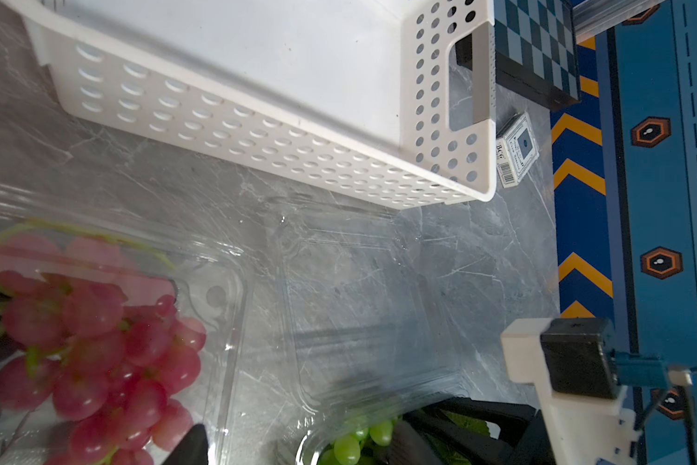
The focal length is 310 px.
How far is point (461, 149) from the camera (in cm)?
26.3
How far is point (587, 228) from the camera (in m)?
0.547
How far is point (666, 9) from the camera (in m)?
0.483
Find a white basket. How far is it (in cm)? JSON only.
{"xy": [298, 84], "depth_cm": 24.6}
